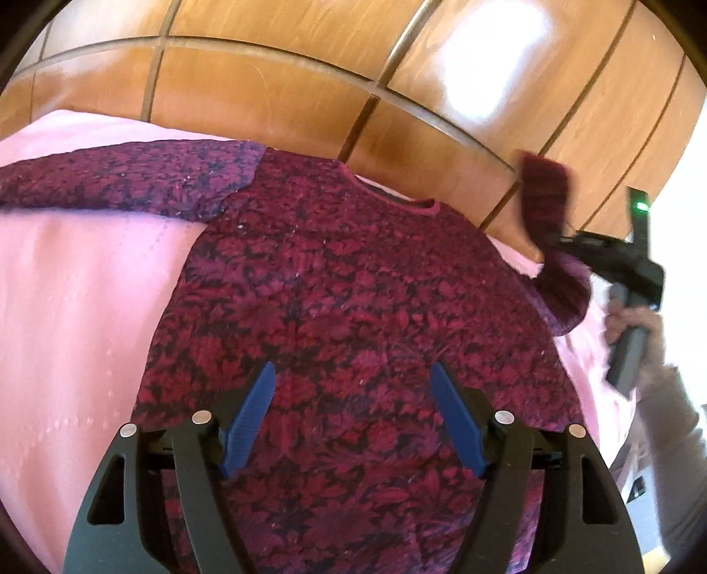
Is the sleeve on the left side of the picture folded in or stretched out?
It is stretched out to the side.
depth of the dark red flowered sweater at (353,310)
In mm, please.
182 millimeters
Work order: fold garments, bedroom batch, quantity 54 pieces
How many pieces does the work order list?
The work order lists 54 pieces.
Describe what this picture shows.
A dark red and black patterned long-sleeved top lies spread on a pink-covered bed, while a hand on the right holds a black gripper device near one of its sleeves.
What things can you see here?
I can see a dark red patterned top, a pink sheet, a glossy brown headboard, black gripper fingers with blue pads, and a hand holding a black device with a green light.
